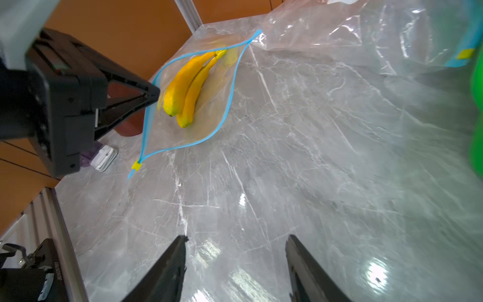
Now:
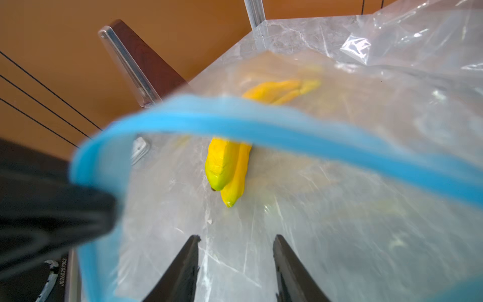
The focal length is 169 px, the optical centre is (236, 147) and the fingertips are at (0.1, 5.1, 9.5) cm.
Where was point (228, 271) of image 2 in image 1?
[197, 208]
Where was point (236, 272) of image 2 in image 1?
[203, 206]
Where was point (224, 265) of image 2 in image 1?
[194, 206]
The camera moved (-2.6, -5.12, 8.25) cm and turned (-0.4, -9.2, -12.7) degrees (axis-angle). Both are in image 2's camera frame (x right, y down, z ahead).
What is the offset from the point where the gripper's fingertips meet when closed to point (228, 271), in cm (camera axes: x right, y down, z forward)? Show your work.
Same point in image 1: (197, 208)
Lens distortion: small
With the camera's turn undone = (197, 208) rotated by (0.4, 9.2, 12.7) degrees = (213, 198)
Shift in y = 198 - 271 = -73 px
Pixels from centre = 198 - 147 = 51 px
Depth = (focal length · move down - pixels from centre · move ahead) / shift = (169 · (-5.12) - 51 · 8.25) / (-73) = (-865.28 - 420.75) / (-73) = -1286.03 / (-73) = 17.6 cm
Right of the camera ≈ -0.8 cm
Down from the camera ≈ 12.0 cm
Offset = (right, down, depth) - fingertips = (-0.8, 12.0, 17.6) - (0.1, 5.1, 9.5) = (-0.9, 6.9, 8.1) cm
Between the fingers? no
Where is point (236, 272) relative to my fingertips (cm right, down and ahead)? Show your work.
Same point in image 1: (203, 206)
Lens distortion: small
With the camera's turn undone = (203, 206) rotated by (0.4, 9.2, 12.7) degrees = (219, 198)
Shift in y = 198 - 272 = -74 px
Pixels from centre = 198 - 147 = 51 px
Depth = (focal length · move down - pixels from centre · move ahead) / shift = (169 · (-5.12) - 51 · 8.25) / (-74) = (-865.28 - 420.75) / (-74) = -1286.03 / (-74) = 17.4 cm
Right of the camera ≈ 0.0 cm
Down from the camera ≈ 11.9 cm
Offset = (right, down, depth) - fingertips = (0.0, 11.9, 17.4) - (0.1, 5.1, 9.5) = (-0.1, 6.8, 7.9) cm
Between the fingers? no
